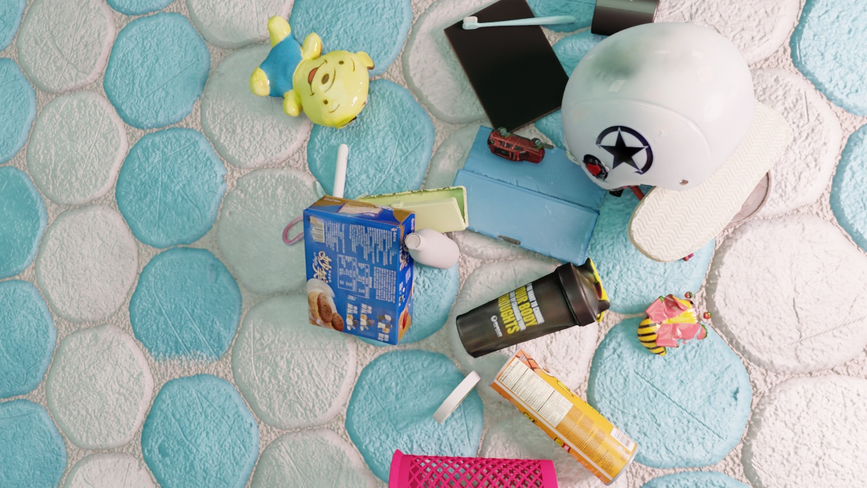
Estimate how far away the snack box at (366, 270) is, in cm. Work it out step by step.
Edge pixels: (358, 200), (358, 336)
Physical span ≈ 20.8 cm
Apparent span = 336 - 200 = 136 px
Focal length ≈ 620 px
Distance = focal length · physical span / apparent span = 620 · 20.8 / 136 = 94.8 cm
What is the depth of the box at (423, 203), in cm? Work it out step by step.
Edge pixels: (358, 199), (465, 188)
Physical span ≈ 17.0 cm
Apparent span = √((465 - 358)² + (199 - 188)²) = 108 px
Distance = focal length · physical span / apparent span = 620 · 17.0 / 108 = 97.6 cm
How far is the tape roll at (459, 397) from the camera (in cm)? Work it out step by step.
Edge pixels: (477, 373), (435, 420)
Physical span ≈ 9.5 cm
Apparent span = √((477 - 435)² + (420 - 373)²) = 63 px
Distance = focal length · physical span / apparent span = 620 · 9.5 / 63 = 93.5 cm
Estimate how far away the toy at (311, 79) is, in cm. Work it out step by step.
Edge pixels: (265, 57), (367, 101)
Physical span ≈ 18.7 cm
Apparent span = √((367 - 265)² + (101 - 57)²) = 111 px
Distance = focal length · physical span / apparent span = 620 · 18.7 / 111 = 104.5 cm
